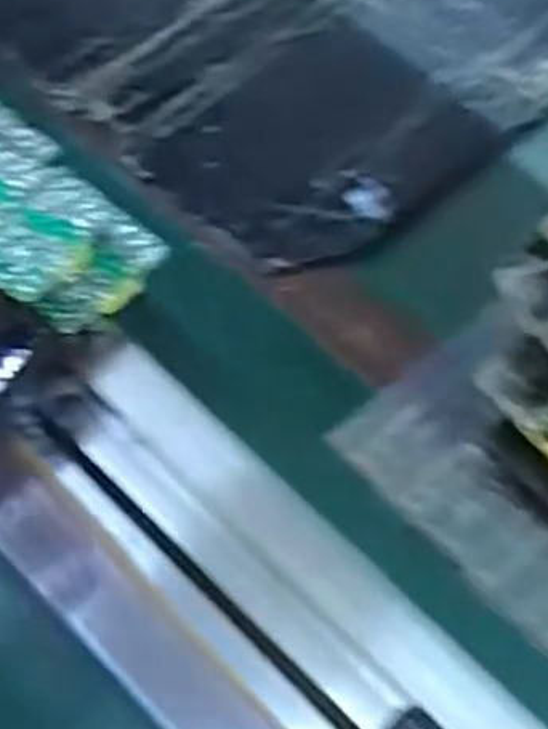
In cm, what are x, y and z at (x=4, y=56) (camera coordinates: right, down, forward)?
(-17.6, -19.7, 69.8)

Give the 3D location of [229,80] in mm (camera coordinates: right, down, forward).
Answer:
(-27, -175, 668)

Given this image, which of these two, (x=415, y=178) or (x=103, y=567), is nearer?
(x=103, y=567)

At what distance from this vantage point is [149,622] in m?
0.45

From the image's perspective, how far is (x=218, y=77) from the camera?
0.67 m

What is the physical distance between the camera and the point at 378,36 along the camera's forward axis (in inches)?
27.60

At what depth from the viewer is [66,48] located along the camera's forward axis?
0.69m

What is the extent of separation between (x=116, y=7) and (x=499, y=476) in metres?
0.42

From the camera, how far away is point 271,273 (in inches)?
23.39

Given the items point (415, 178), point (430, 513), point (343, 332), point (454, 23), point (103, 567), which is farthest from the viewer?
point (454, 23)

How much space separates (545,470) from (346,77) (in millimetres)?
321

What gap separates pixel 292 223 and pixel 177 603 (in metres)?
0.26

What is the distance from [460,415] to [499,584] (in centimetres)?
9.0

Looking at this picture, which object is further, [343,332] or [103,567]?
[343,332]

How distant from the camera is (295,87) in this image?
2.216 ft

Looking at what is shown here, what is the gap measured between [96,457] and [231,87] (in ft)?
0.97

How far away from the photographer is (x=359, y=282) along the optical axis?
59.1 cm

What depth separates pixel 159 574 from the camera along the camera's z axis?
0.45m

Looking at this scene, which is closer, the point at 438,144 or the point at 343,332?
the point at 343,332

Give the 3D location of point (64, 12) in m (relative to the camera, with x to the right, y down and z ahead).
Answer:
(-0.139, -0.231, 0.717)

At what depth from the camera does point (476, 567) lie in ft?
1.58

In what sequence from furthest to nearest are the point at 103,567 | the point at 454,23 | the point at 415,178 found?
the point at 454,23
the point at 415,178
the point at 103,567

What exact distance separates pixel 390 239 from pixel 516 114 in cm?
12.6
